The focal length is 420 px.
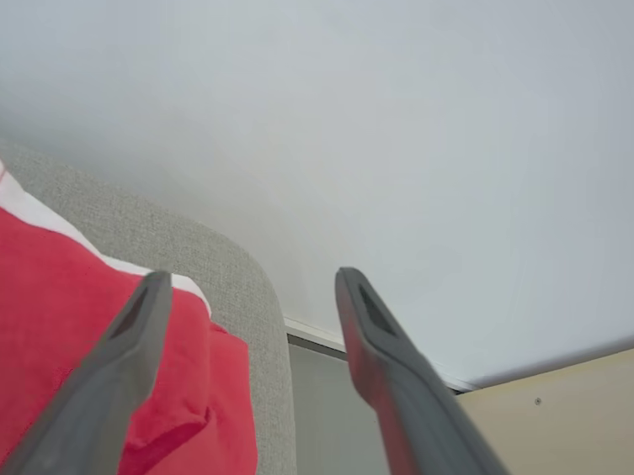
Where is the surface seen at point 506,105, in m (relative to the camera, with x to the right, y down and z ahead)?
(0.167, -0.117, 0.400)

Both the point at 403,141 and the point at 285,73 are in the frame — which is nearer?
the point at 285,73

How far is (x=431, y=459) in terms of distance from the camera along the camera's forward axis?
0.064 meters

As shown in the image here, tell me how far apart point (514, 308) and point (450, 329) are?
0.340 feet

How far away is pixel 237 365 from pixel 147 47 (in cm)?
25.9

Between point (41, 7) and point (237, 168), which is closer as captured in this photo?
point (41, 7)

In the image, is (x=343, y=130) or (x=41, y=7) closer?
(x=41, y=7)

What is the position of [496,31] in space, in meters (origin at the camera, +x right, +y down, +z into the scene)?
(0.137, -0.159, 0.348)

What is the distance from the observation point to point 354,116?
392mm

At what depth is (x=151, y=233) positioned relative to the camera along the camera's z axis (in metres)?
0.269

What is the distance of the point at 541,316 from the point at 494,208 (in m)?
0.311

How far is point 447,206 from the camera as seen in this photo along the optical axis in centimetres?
49.3

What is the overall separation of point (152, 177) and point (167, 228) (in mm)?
161

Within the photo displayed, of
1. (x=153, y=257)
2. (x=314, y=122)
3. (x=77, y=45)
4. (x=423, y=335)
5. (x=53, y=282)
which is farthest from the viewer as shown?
(x=423, y=335)

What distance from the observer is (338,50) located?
0.345 metres

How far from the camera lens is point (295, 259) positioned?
0.544 metres

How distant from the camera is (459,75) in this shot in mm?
374

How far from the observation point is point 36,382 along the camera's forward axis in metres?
0.140

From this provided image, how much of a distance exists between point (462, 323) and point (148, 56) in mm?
600

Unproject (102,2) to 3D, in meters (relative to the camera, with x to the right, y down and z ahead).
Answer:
(-0.157, -0.172, 0.296)

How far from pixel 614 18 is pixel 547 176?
0.160 metres

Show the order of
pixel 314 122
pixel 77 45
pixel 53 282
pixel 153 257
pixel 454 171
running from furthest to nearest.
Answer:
pixel 454 171, pixel 314 122, pixel 77 45, pixel 153 257, pixel 53 282

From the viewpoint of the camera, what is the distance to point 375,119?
1.305ft
